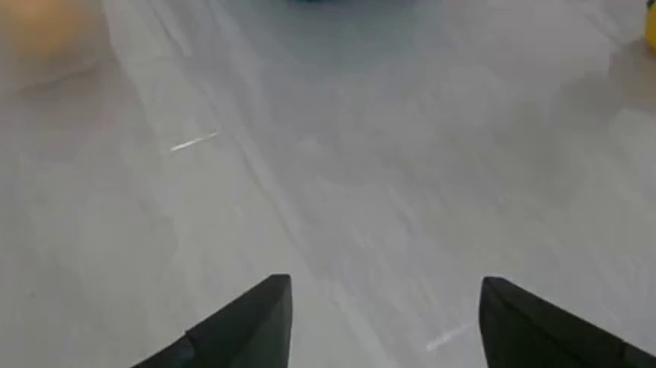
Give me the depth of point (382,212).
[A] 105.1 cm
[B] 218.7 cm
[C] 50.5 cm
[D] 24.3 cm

[D] 24.3 cm

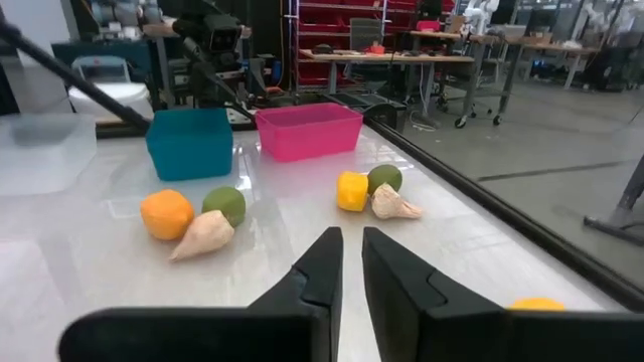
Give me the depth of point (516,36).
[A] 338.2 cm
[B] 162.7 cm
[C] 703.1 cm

[A] 338.2 cm

